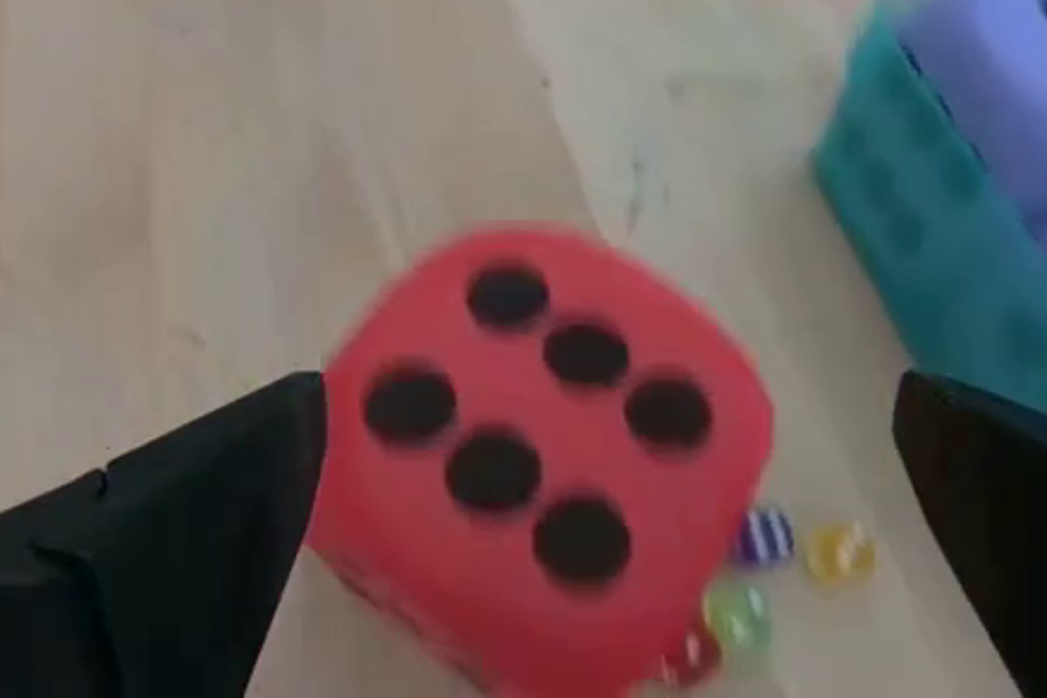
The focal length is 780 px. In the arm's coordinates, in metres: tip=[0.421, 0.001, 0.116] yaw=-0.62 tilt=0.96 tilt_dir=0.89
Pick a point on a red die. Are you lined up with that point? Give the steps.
Red die: pixel (548, 402)
Spot straight below the gripper: (585, 479)
Error right in the picture ≈ -0.006 m
Error up in the picture ≈ 0.014 m
Picture right, in the arm's axes = (cos(yaw), sin(yaw)) = (cos(-0.62), sin(-0.62)) = (0.814, -0.581)
Picture up, in the arm's axes = (-sin(yaw), cos(yaw)) = (0.581, 0.814)
Move = error right × picture right + error up × picture up = -0.006 × (0.814, -0.581) + 0.014 × (0.581, 0.814) = (0.003, 0.015) m
New position = tip + move = (0.421, 0.001) + (0.003, 0.015) = (0.424, 0.016) m
Distance to move = √(0.003² + 0.015²) = 0.015 m
Lined up (within 0.02 m)? 0.015 < 0.02, so yes
